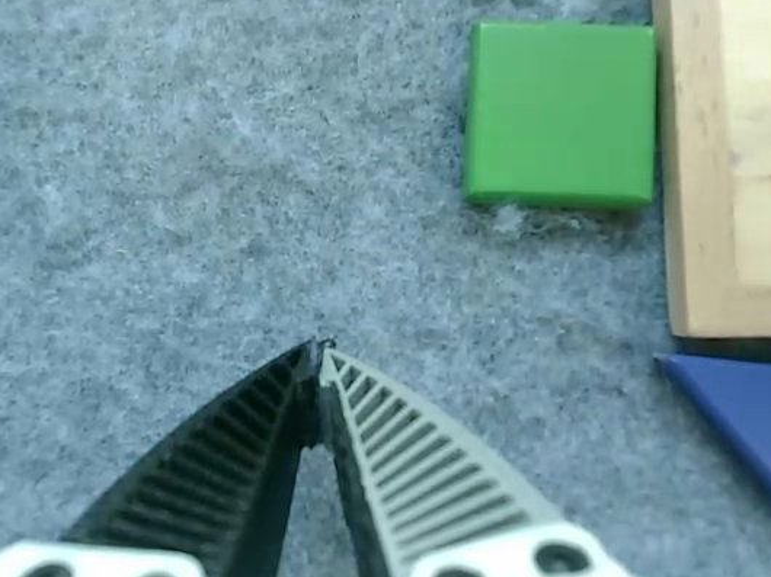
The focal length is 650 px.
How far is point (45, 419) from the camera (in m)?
0.134
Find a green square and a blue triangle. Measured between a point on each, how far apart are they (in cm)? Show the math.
Green square: pixel (560, 112), depth ≈ 12.4 cm
Blue triangle: pixel (757, 412), depth ≈ 11.7 cm
Gap across the image ≈ 6.4 cm
Depth gap = 12.4 - 11.7 = 0.7 cm
Total distance = √(gap across the image² + depth gap²) = √(6.4² + 0.7²) = 6.4 cm
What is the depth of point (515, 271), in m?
0.130
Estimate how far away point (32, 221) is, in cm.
13.8
